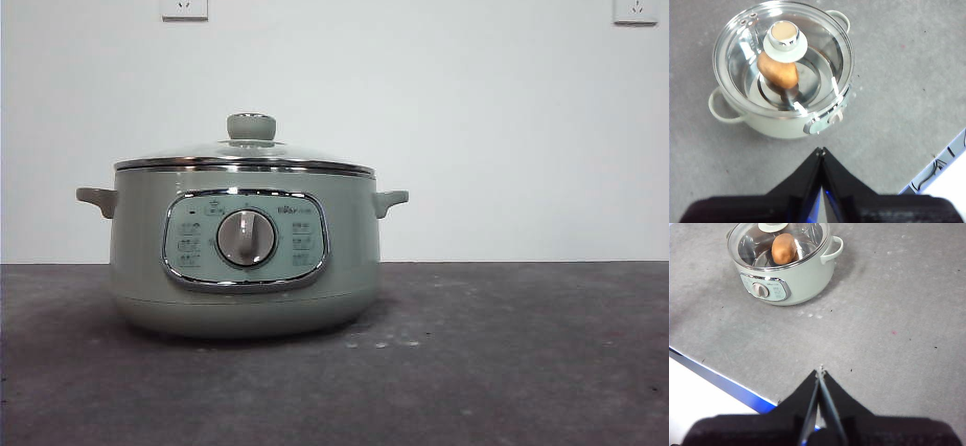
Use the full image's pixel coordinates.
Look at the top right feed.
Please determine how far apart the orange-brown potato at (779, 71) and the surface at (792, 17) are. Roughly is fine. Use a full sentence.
Taking depth into account, the orange-brown potato at (779, 71) and the surface at (792, 17) are 12cm apart.
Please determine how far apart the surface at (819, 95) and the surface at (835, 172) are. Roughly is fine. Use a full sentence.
Taking depth into account, the surface at (819, 95) and the surface at (835, 172) are 37cm apart.
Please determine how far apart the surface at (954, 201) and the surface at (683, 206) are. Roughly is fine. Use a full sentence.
Taking depth into account, the surface at (954, 201) and the surface at (683, 206) are 54cm apart.
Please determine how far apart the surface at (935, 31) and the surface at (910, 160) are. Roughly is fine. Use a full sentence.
Taking depth into account, the surface at (935, 31) and the surface at (910, 160) are 38cm apart.
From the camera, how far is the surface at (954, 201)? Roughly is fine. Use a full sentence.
Looking through the camera, the surface at (954, 201) is about 43cm away.
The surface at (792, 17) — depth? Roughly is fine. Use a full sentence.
From the viewpoint of this photo, the surface at (792, 17) is 42cm away.
